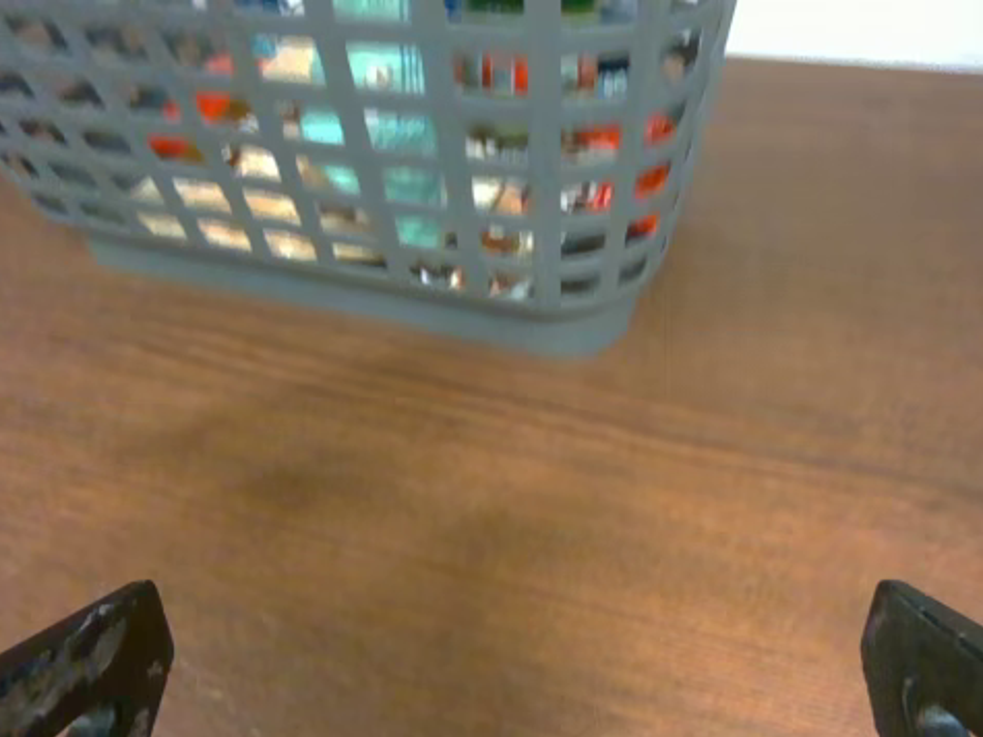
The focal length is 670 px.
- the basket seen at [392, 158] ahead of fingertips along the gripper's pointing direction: 18.4 centimeters
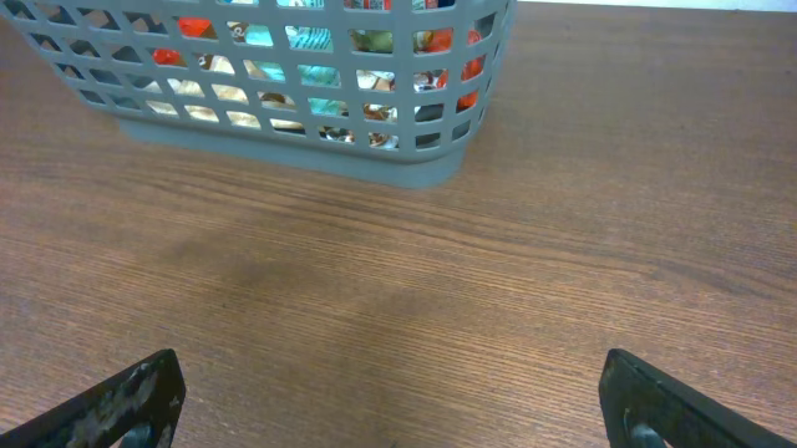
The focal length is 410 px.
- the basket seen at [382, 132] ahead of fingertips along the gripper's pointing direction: 19.1 centimeters
